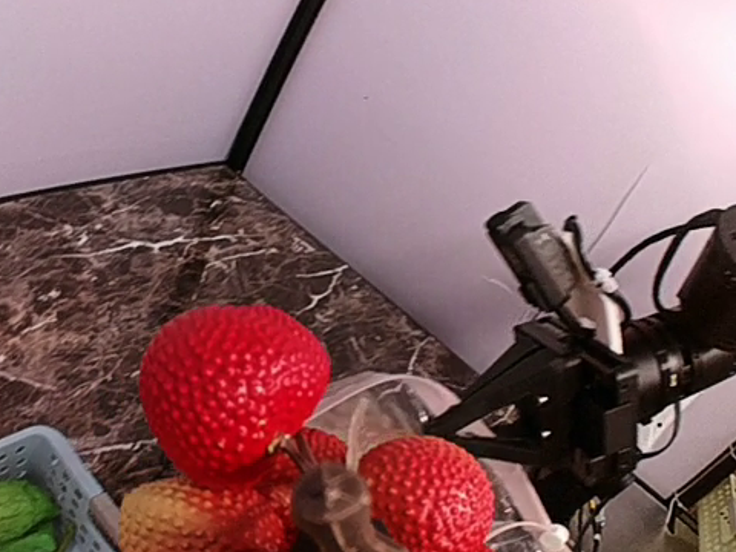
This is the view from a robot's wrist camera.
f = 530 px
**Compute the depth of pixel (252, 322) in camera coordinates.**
roughly 10.5cm

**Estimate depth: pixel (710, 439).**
roughly 70.3cm

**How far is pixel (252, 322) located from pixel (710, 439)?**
roughly 87.3cm

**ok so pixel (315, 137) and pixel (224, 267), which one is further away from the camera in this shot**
pixel (315, 137)

